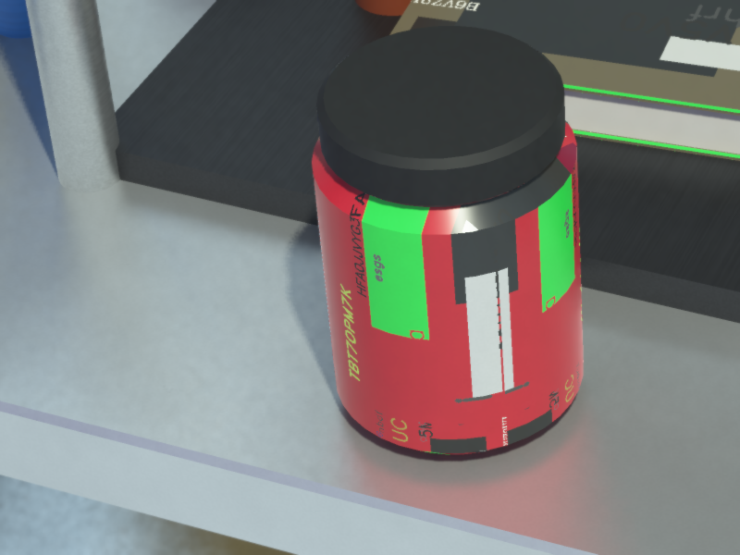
I'd like the distance from the camera to the jar at (450, 239).
=> 25.6 inches
Can you tell me which is farther away, the spot at pixel (475, 194) or the spot at pixel (256, 144)?
=> the spot at pixel (256, 144)
what is the distance from camera to the spot at pixel (447, 15) minus the distance to the spot at pixel (281, 478)
=> 4.7 inches
Estimate the camera's range to the spot at pixel (391, 48).
=> 26.7 inches
Tell me the distance from the viewpoint to the spot at pixel (485, 341).
=> 26.4 inches
At what distance from the camera does the spot at pixel (89, 84) appear?
=> 30.9 inches
I'd like to know the distance between the spot at pixel (475, 194) and the spot at pixel (256, 144).
=> 6.7 inches
How far apart are the spot at pixel (485, 341) and the jar at (450, 239) in real space, point to point?
=> 1.4 inches
